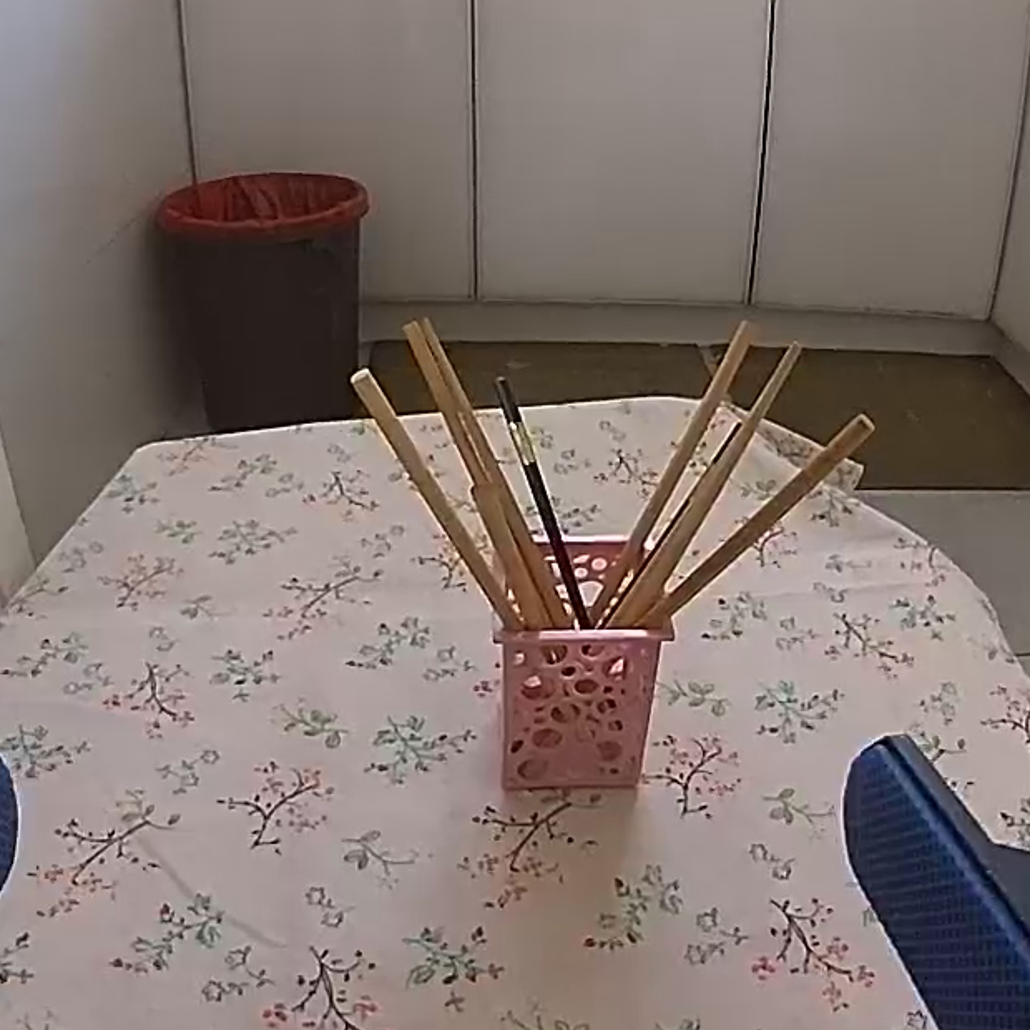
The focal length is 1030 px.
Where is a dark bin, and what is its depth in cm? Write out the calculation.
Pixel: (264, 255)
Edges: (182, 309), (357, 289)
Apparent span = √((357 - 182)² + (309 - 289)²) = 176 px
Real span ≈ 21.7 cm
Depth = focal length · real span / apparent span = 1030 · 21.7 / 176 = 127.0 cm
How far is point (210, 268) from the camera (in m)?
1.184
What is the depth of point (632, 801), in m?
0.469
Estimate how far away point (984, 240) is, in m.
1.366
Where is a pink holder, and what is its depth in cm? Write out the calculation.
Pixel: (578, 690)
Edges: (502, 711), (650, 709)
Apparent span = √((650 - 502)² + (711 - 709)²) = 148 px
Real span ≈ 6.8 cm
Depth = focal length · real span / apparent span = 1030 · 6.8 / 148 = 47.3 cm
